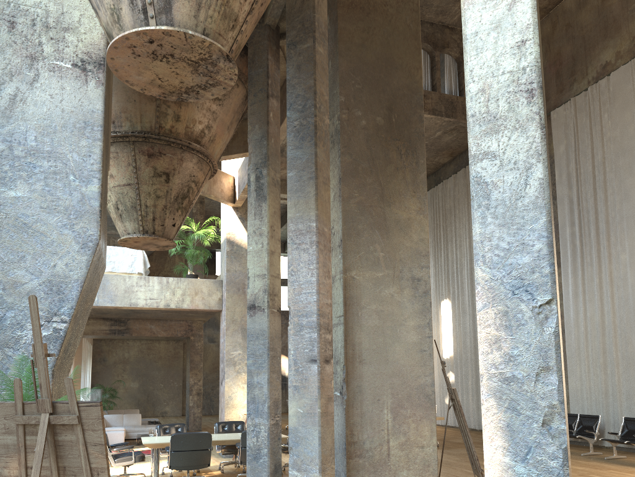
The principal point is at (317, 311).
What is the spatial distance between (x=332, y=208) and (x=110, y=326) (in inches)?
558

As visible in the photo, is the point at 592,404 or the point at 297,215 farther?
the point at 592,404

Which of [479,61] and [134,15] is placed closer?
[479,61]

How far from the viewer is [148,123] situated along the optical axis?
7.20 metres

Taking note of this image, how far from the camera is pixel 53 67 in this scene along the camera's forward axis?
4961 millimetres

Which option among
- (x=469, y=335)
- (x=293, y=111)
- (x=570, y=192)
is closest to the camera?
(x=293, y=111)

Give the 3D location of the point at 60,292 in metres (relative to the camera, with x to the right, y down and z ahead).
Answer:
(-2.24, -0.17, 4.75)

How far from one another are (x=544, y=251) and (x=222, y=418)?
10790 millimetres

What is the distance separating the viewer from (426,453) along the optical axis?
5.95 metres

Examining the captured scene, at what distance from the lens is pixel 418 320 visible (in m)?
6.12

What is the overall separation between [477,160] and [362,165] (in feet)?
12.5

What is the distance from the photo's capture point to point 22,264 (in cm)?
468

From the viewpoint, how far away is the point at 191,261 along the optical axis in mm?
13428

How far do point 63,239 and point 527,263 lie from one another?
13.2 feet

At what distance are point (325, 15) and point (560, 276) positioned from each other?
1095cm

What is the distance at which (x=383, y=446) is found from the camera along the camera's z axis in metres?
5.80

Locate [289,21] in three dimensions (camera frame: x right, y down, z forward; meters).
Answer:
(-0.27, -2.88, 5.41)

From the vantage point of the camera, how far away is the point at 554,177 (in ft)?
47.9

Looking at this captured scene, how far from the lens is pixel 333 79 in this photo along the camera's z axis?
631 cm

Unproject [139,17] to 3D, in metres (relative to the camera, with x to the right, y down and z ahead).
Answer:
(-1.05, -1.73, 3.21)

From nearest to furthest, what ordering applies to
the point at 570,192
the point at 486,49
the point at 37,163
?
the point at 486,49, the point at 37,163, the point at 570,192

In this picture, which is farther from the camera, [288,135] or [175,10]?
[288,135]

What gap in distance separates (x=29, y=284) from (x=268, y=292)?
9.10 feet
